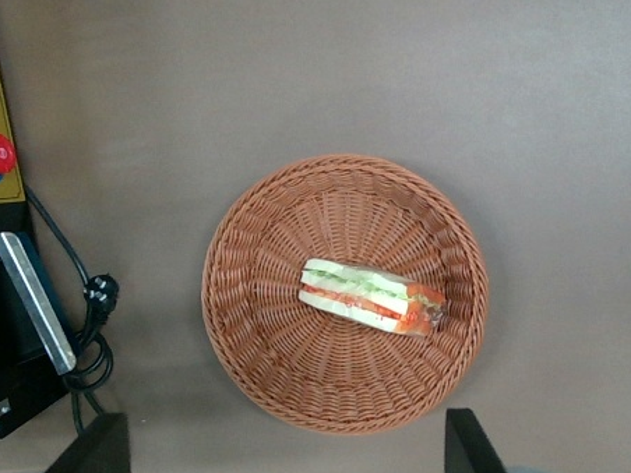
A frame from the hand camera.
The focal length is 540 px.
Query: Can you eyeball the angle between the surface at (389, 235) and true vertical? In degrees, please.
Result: roughly 89°
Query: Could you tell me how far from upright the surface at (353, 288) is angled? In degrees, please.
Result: roughly 42°
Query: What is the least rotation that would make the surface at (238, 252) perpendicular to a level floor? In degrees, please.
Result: roughly 36°
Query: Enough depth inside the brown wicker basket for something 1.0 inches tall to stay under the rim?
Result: yes
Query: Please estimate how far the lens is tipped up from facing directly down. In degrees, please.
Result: roughly 10°
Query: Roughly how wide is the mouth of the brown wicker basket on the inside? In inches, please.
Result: roughly 10.7 inches
